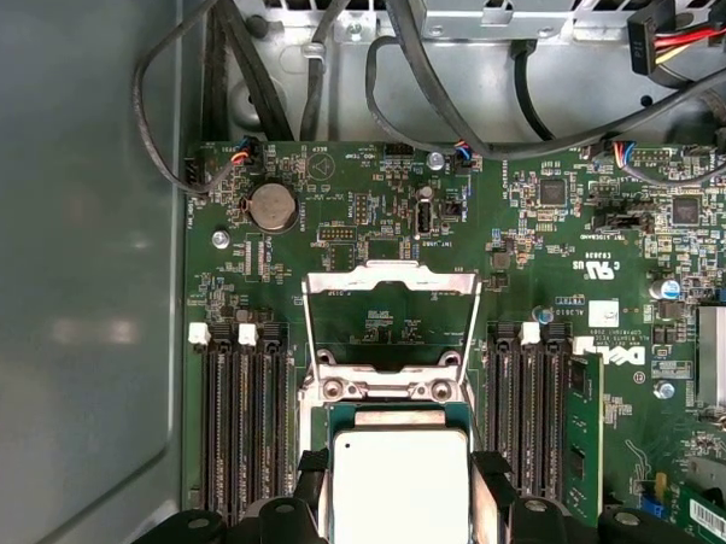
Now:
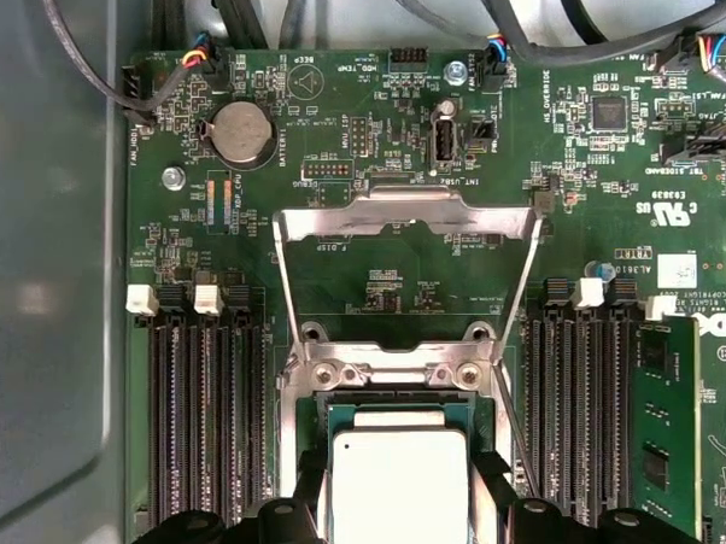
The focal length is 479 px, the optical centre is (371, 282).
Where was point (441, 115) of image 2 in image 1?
[422, 198]
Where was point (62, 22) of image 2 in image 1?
[152, 142]
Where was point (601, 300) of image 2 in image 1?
[538, 339]
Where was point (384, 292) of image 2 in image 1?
[378, 327]
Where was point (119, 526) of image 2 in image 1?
[178, 501]
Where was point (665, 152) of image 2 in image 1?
[595, 223]
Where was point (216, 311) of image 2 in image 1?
[254, 343]
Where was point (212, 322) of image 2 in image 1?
[251, 350]
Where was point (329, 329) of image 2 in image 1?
[337, 355]
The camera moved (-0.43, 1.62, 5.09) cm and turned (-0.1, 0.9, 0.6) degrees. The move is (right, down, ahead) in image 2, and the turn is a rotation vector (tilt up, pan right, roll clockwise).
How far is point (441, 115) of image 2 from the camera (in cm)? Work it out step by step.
Match in image 1: (422, 198)
Lens distortion: small
With the camera's turn undone = (422, 198) rotated by (0.1, -0.9, -0.6) degrees = (414, 197)
Disparity in y = 197 - 115 = 82 px
Pixels from centre = 197 - 282 = -85 px
Depth = (focal length * move down - pixels from centre * move ahead) / disparity = (479 * 1.62 - (-85) * 5.09) / 82 = (775.98 - (-432.65)) / 82 = 1208.63 / 82 = 14.7 cm
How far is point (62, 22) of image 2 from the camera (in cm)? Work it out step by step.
Match in image 1: (152, 142)
Lens distortion: small
With the camera's turn undone = (152, 142) rotated by (0.1, -0.9, -0.6) degrees = (141, 142)
Disparity in y = 142 - 22 = 120 px
Pixels from centre = 142 - 282 = -140 px
Depth = (focal length * move down - pixels from centre * move ahead) / disparity = (479 * 1.62 - (-140) * 5.09) / 120 = (775.98 - (-712.6)) / 120 = 1488.58 / 120 = 12.4 cm
